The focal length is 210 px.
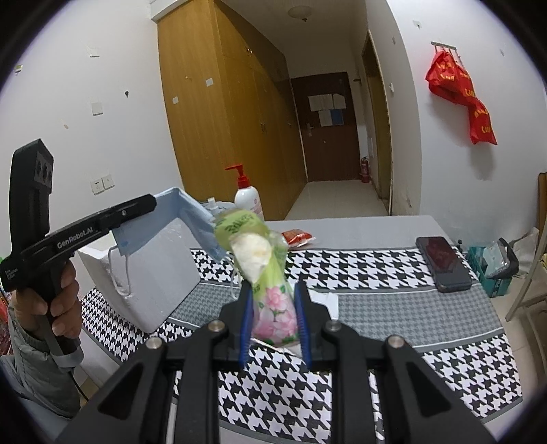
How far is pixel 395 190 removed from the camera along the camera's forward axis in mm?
1752

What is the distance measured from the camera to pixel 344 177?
3.711m

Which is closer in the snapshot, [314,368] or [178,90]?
[314,368]

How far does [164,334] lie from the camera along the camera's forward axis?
290mm

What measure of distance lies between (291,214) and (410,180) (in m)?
1.596

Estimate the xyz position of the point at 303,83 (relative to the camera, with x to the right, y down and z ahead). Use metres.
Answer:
(0.534, -2.700, 3.087)

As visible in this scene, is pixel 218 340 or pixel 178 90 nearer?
pixel 218 340

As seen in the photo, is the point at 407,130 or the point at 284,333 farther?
the point at 407,130

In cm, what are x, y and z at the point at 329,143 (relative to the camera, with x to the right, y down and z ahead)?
(101.4, -162.5, 350.8)

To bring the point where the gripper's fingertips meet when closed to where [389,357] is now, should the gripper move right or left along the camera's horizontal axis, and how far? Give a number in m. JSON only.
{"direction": "right", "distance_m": 0.039}

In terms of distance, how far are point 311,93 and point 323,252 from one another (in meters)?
3.764

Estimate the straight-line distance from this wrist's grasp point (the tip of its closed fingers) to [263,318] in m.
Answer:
0.029

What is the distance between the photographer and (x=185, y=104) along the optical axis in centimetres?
136.0

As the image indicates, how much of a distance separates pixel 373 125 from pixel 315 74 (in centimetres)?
163.2

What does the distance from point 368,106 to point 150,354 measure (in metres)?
3.317

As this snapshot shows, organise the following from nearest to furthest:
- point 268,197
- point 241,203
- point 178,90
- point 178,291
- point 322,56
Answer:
1. point 178,291
2. point 241,203
3. point 178,90
4. point 268,197
5. point 322,56

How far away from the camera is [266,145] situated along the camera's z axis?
2.069 m

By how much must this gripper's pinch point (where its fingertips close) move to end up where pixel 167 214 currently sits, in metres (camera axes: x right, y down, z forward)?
(-0.120, -0.056, 0.083)

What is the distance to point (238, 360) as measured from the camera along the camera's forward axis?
0.062 m

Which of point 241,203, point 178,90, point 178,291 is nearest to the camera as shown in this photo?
point 178,291

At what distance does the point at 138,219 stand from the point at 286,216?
8.125 feet

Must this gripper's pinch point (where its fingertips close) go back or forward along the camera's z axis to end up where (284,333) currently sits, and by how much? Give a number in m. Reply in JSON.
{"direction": "back", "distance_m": 0.031}

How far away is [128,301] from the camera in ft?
0.828

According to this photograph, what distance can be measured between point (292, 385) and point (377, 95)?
287.2 cm

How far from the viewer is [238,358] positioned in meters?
0.063

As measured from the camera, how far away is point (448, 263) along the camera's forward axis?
286 millimetres

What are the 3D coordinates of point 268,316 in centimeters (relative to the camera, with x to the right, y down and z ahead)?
(-0.3, 4.3, 10.1)
